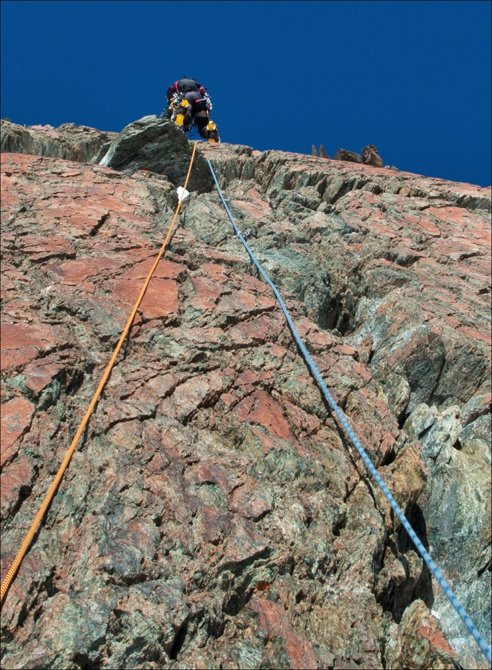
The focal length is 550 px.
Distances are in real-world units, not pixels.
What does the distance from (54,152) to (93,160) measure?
3.04 feet

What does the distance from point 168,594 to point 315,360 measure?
3.79 meters

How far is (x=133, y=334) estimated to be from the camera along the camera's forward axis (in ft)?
20.0

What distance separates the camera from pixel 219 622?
13.1ft

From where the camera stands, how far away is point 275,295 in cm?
794

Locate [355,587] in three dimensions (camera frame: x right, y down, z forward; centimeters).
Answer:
(94, 217, 472)

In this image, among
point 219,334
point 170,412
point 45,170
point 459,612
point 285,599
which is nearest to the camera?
point 459,612

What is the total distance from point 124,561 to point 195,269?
14.8 ft

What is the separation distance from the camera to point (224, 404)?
5699 mm

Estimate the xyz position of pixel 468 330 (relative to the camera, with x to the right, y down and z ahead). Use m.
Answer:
(3.68, -0.08, 9.09)

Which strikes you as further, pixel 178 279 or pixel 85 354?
pixel 178 279

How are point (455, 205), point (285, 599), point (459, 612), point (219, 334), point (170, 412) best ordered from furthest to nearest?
point (455, 205) → point (219, 334) → point (170, 412) → point (285, 599) → point (459, 612)

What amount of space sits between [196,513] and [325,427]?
2.13 meters

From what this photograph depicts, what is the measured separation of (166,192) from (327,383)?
5.21 m

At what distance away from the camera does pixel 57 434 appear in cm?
473

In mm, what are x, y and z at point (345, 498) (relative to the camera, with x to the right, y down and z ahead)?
(996, 1624, 5461)

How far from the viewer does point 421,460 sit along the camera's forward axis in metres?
6.50

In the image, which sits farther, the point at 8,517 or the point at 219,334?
the point at 219,334

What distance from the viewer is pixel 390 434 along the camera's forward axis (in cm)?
664

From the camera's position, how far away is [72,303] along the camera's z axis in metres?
6.21

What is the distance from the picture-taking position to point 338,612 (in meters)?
4.47

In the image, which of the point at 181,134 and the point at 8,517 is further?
the point at 181,134

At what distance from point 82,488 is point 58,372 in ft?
4.02
